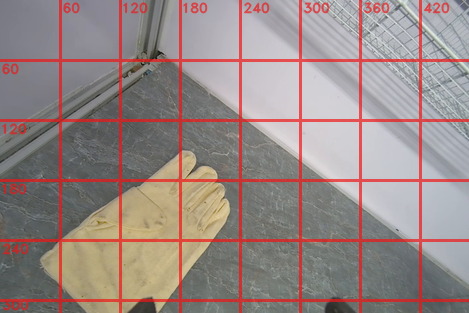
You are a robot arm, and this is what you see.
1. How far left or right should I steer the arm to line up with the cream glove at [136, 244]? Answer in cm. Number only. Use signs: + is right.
-12.9
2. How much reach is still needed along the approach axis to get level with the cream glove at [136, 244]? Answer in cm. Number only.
16.3
